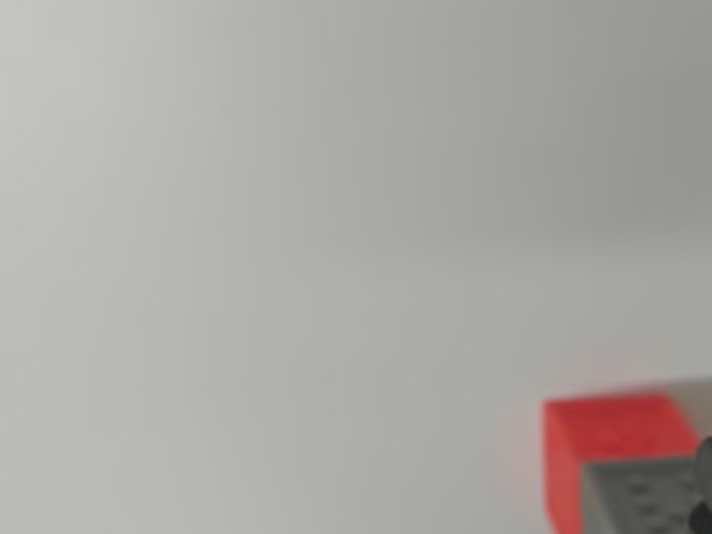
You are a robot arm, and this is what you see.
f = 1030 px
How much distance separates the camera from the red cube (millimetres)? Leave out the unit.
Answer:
424
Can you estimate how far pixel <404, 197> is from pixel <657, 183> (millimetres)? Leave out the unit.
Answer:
104
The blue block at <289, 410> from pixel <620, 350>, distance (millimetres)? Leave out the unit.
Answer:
Not found
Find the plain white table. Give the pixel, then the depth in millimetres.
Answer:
<244, 101>, 412 mm
